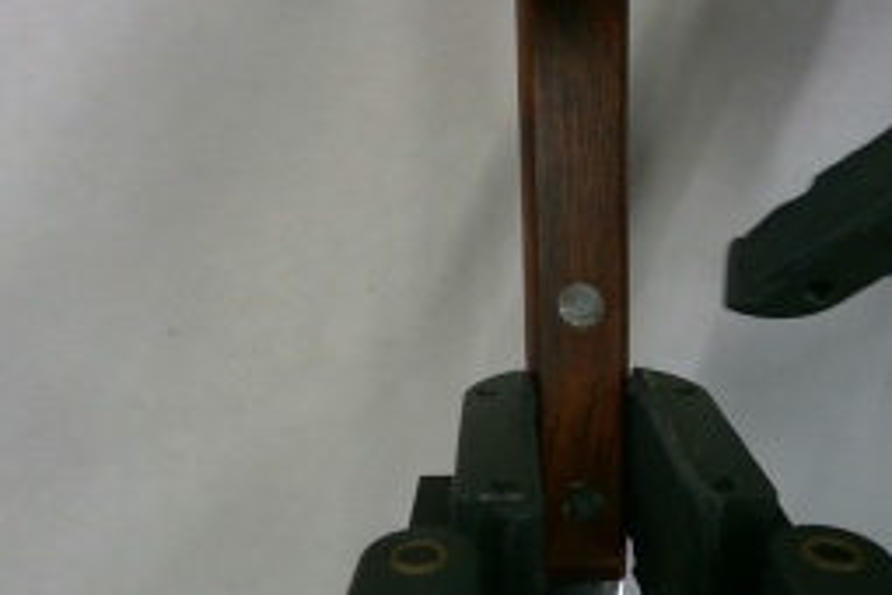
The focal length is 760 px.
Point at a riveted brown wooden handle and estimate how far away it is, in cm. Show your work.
Pixel: (585, 19)
Opposite edges: (526, 271), (624, 271)
Size in pixels = 624 - 526 = 98 px
Physical size ~ 1.1 cm
Distance from the camera = focal length * physical size / size in pixels = 760 * 1.1 / 98 = 8.5 cm
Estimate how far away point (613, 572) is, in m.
0.089
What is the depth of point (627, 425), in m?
0.090
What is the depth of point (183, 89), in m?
0.141
